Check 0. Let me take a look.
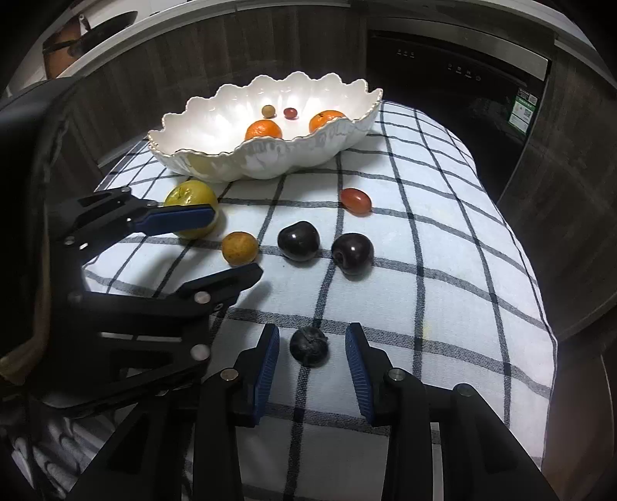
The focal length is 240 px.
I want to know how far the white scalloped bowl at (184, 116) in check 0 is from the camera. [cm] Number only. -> 25.8
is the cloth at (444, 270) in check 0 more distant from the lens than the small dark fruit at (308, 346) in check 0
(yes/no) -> yes
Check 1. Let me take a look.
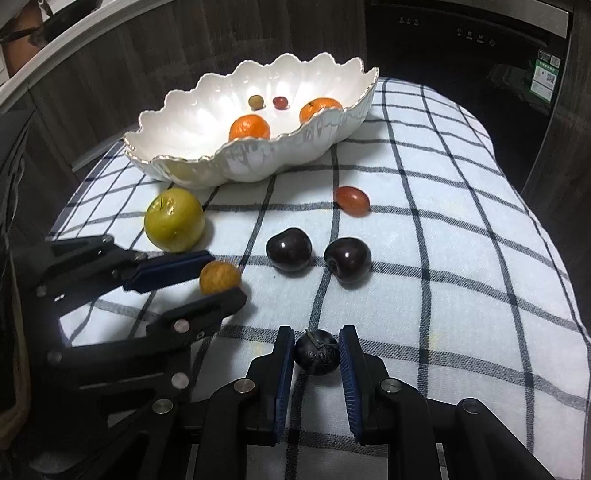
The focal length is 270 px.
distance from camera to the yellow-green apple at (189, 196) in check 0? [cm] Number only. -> 15.7
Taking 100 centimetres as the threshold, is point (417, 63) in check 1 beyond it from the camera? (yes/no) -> no
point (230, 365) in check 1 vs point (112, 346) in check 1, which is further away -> point (230, 365) in check 1
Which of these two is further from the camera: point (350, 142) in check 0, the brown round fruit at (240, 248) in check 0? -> point (350, 142) in check 0
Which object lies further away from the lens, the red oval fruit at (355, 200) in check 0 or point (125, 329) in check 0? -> red oval fruit at (355, 200) in check 0
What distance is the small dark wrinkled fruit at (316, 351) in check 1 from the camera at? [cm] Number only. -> 10.5
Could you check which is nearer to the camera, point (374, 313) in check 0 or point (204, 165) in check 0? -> point (374, 313) in check 0
